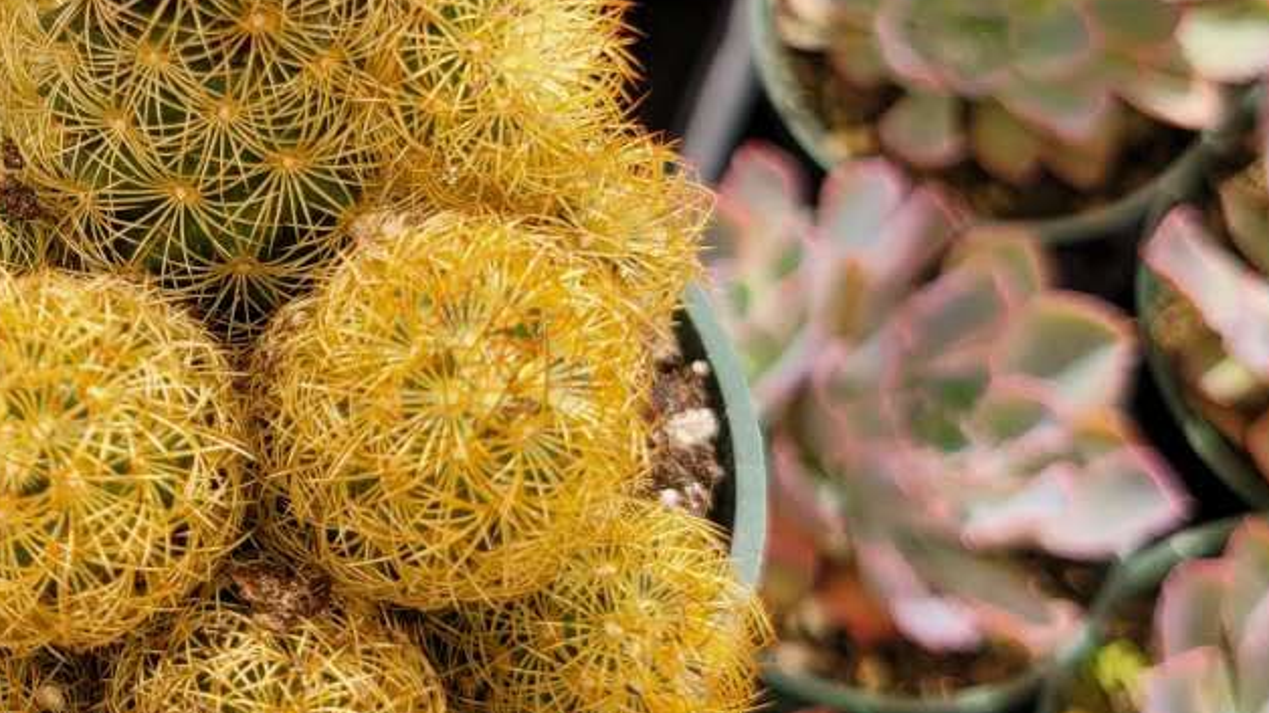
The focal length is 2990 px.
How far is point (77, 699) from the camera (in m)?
0.37
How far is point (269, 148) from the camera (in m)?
0.36
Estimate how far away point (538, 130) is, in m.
0.37
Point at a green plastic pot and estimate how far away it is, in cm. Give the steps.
Location: (831, 154)
Edge pixels: (748, 7), (1142, 221)
Span in the image = √((1142 - 748)² + (221 - 7)²) = 448 px
Actual span ≈ 8.4 cm
Distance from the camera = focal length × actual span / span in the image = 2990 × 8.4 / 448 = 56.1 cm
